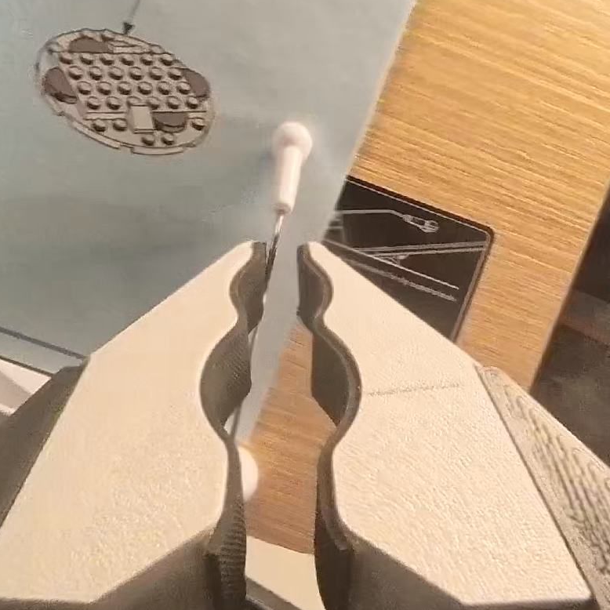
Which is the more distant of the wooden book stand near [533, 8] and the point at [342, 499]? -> wooden book stand near [533, 8]
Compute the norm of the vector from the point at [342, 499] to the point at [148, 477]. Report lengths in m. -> 0.024
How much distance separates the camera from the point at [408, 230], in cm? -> 17.0
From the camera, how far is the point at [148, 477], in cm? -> 7.7
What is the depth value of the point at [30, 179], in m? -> 0.158
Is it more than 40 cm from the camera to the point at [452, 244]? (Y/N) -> N
